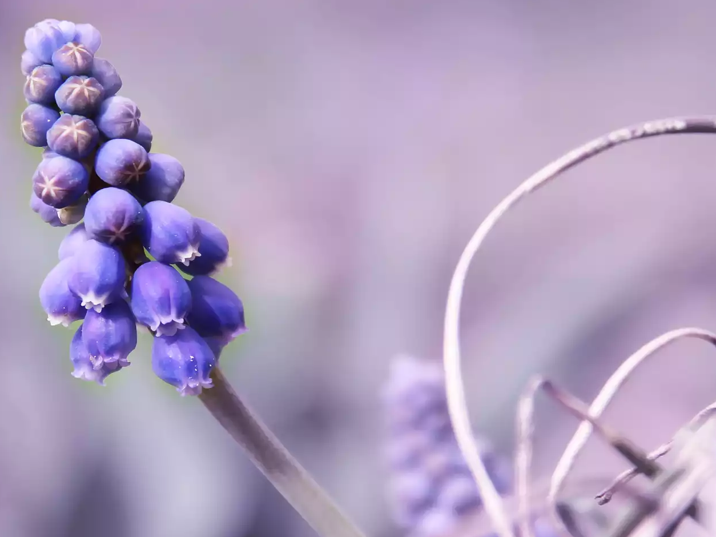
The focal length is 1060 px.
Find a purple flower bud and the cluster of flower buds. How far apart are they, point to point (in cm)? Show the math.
Purple flower bud: at (160, 299), depth: about 9.6 cm
Cluster of flower buds: at (117, 220), depth: about 9.8 cm
Difference in the image plane: about 0.8 cm
Depth difference = 9.8 - 9.6 = 0.2 cm
Distance = sqrt(difference in the image plane^2 + depth difference^2) = sqrt(0.8^2 + 0.2^2) = 0.8 cm
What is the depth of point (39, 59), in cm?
10.5
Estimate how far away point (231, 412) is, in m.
0.09
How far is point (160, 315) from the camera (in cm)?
9.6
